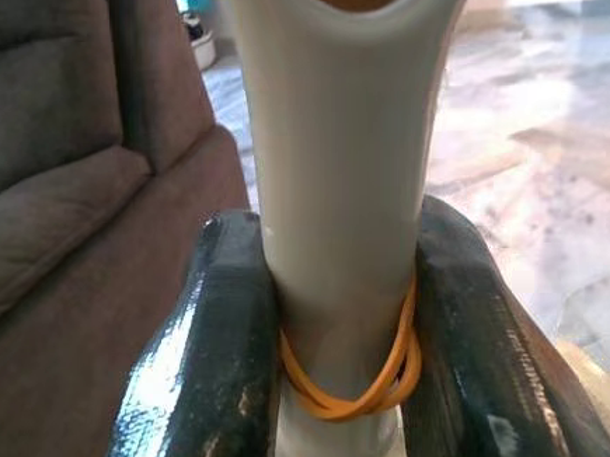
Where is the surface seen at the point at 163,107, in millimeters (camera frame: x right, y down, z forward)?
(-227, -195, 903)

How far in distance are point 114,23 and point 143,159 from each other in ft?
0.69

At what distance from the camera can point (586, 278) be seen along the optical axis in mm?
1139

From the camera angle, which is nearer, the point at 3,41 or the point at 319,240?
the point at 319,240

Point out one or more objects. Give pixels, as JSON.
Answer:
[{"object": "cream broom handle", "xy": [344, 77]}]

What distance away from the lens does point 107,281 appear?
2.682 ft

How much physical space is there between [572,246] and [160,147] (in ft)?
2.87

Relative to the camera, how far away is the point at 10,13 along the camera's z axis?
30.34 inches

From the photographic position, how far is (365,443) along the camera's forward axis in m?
0.09

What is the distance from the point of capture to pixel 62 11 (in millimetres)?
777

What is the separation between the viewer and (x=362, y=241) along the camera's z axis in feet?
0.22

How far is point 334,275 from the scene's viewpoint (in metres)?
0.07

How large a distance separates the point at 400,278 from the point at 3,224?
2.609 feet

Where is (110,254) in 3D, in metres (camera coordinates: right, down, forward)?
(-0.280, 0.037, 0.818)

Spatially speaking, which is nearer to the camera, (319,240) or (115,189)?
(319,240)

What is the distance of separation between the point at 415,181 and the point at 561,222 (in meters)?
1.35

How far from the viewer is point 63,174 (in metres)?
0.81
